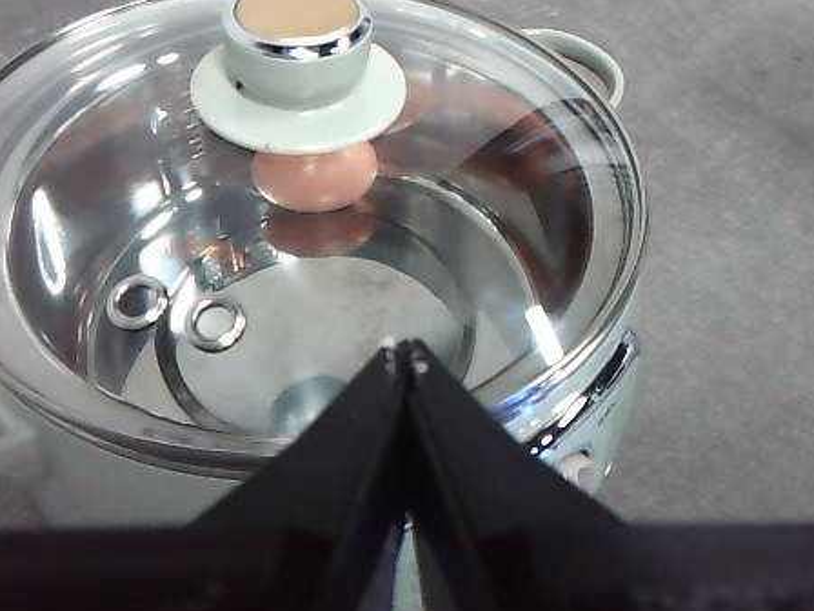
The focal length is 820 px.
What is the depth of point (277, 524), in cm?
7.8
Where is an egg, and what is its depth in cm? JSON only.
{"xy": [304, 182], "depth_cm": 28.5}
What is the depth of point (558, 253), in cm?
30.5
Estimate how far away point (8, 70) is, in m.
0.31
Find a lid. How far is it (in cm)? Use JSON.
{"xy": [129, 253], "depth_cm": 32.4}
